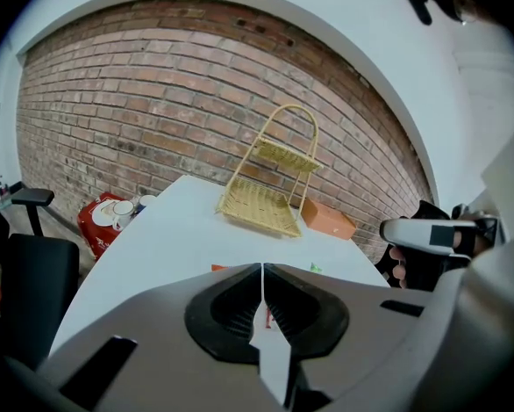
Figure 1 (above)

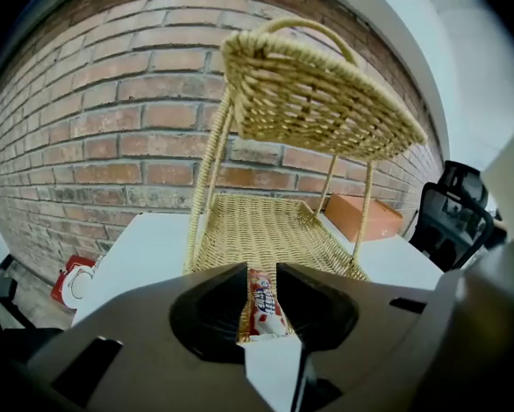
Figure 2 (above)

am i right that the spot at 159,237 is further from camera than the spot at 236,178 no
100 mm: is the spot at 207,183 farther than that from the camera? yes
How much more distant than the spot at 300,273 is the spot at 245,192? About 238 mm.
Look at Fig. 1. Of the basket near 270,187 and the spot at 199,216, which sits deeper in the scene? The farther one is the basket near 270,187.
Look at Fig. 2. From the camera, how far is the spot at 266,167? It's 298 mm away.
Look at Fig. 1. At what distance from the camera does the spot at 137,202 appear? 413 mm.
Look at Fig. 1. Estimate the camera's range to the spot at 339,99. Approximately 394 mm.
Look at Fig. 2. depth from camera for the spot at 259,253 The depth is 206 mm.
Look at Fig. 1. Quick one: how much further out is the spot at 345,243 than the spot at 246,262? By about 242 mm.
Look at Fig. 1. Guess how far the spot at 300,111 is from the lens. 416 mm, roughly.
